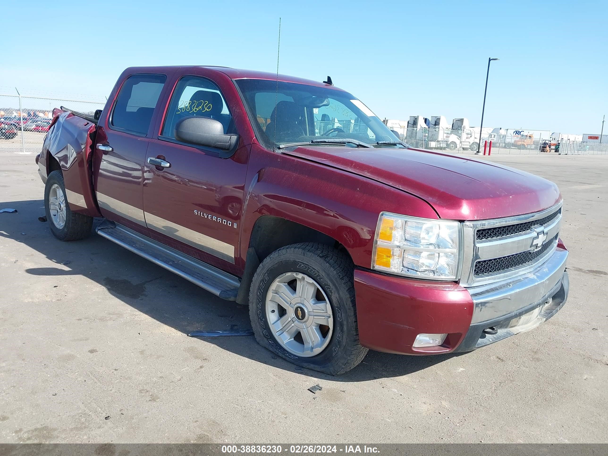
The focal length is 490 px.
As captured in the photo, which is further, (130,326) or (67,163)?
(67,163)

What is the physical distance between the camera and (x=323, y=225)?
9.07ft

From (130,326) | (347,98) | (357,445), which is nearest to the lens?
(357,445)

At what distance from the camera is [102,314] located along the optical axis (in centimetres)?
372

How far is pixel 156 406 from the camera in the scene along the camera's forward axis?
259 cm

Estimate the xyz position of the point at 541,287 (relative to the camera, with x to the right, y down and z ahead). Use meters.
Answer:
(1.44, 0.36, 2.95)

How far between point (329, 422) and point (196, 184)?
189 centimetres

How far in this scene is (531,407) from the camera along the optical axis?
2787mm

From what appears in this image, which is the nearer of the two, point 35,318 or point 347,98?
point 35,318

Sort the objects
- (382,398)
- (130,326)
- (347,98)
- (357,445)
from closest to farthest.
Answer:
(357,445) → (382,398) → (130,326) → (347,98)

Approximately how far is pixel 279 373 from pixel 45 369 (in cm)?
139

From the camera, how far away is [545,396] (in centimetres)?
290

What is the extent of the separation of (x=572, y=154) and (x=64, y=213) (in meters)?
52.3

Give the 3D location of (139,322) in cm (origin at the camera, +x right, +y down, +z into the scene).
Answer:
(-123, 70, 363)

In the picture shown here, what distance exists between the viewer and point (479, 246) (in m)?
2.58

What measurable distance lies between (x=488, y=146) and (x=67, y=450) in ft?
131

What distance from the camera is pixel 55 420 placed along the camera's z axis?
243 centimetres

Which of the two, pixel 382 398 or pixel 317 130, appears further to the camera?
pixel 317 130

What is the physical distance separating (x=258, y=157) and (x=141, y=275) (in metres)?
2.11

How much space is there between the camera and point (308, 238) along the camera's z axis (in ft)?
10.6

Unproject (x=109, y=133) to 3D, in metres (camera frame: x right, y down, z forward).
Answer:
(-1.84, -0.89, 4.61)

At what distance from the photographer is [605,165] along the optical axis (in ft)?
91.4

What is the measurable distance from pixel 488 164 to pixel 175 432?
280 centimetres
